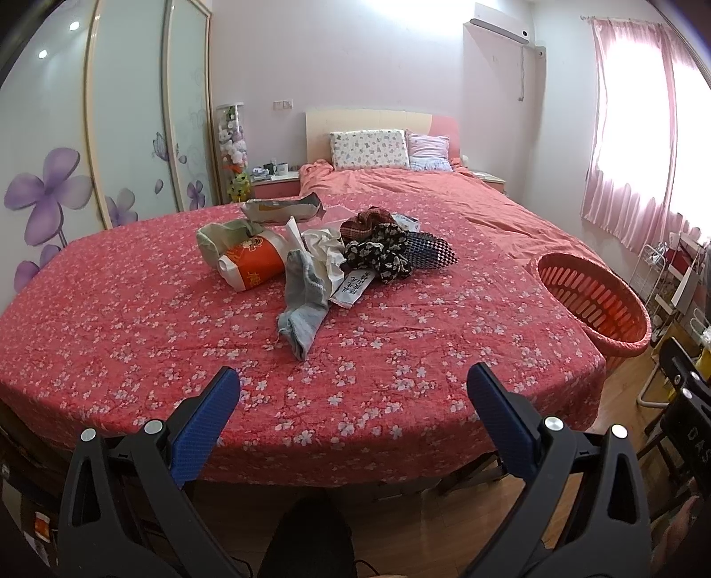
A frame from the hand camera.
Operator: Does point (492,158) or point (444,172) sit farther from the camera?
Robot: point (492,158)
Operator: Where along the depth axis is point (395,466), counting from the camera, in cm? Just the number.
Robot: 13.8
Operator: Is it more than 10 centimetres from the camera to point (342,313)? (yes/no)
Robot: Yes
